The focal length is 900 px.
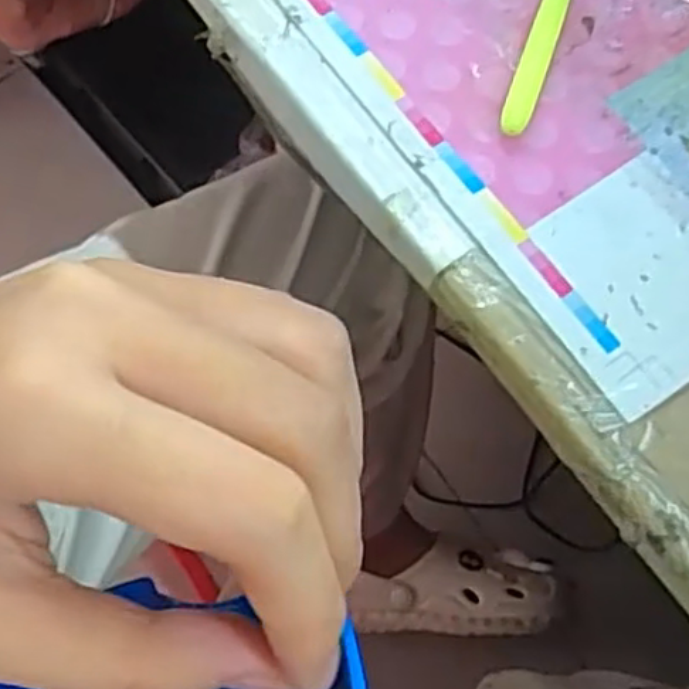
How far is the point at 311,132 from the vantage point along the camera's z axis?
28.2 centimetres

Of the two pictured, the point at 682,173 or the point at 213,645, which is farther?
the point at 682,173

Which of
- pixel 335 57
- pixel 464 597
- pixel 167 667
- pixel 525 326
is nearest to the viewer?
pixel 167 667

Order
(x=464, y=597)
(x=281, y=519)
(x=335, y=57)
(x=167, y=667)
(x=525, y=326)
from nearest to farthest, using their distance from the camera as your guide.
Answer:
(x=281, y=519) → (x=167, y=667) → (x=525, y=326) → (x=335, y=57) → (x=464, y=597)

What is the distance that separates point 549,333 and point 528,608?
2.156ft

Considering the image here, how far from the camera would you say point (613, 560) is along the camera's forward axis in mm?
951

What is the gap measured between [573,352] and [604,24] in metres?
0.11

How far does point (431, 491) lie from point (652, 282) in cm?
75.2

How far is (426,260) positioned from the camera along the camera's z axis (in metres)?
0.27

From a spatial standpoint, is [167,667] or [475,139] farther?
[475,139]

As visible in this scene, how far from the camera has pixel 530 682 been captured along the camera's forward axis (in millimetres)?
552

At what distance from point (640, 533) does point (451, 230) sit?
0.319 ft

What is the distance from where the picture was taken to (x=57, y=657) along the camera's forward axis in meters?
0.15

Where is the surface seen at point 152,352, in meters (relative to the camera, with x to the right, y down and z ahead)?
(-0.029, 0.001, 0.134)

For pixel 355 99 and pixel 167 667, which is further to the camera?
pixel 355 99

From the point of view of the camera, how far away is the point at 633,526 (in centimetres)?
24.7

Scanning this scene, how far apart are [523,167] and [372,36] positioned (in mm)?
66

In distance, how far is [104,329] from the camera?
0.434 ft

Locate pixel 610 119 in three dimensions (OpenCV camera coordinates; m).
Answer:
(0.081, -0.069, 0.280)

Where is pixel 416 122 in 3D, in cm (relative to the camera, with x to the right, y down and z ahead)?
(2.2, -6.9, 28.0)

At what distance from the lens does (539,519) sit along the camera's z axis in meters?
0.98

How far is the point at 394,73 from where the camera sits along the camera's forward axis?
286 mm

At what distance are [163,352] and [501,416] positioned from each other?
876 millimetres
